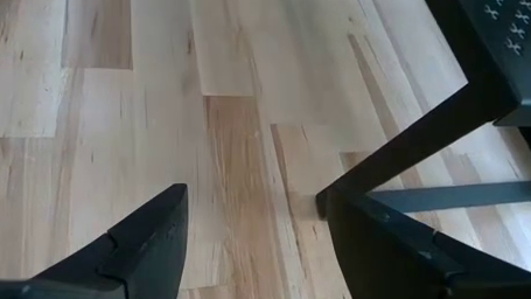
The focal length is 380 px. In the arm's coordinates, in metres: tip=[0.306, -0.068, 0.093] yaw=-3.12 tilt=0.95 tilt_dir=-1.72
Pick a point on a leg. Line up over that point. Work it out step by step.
Leg: pixel (472, 108)
Going straight down, the gripper lands at: (198, 277)
Gap right in the image ≈ 0.072 m
Gap up in the image ≈ 0.033 m
Image right, in the arm's axes = (cos(yaw), sin(yaw)) = (cos(-3.12), sin(-3.12)) = (-1.000, -0.022)
Image up, in the arm's axes = (-sin(yaw), cos(yaw)) = (0.022, -1.000)
Move = gap right · image right + gap up · image up = 0.072 · (-1.000, -0.022) + 0.033 · (0.022, -1.000) = (-0.071, -0.035) m
Target = tip + move = (0.306, -0.068) + (-0.071, -0.035) = (0.235, -0.103) m
Distance to move = √((-0.071)² + (-0.035)²) = 0.079 m
Lined up to begin with (within 0.02 m)? 0.079 ≥ 0.02, so no
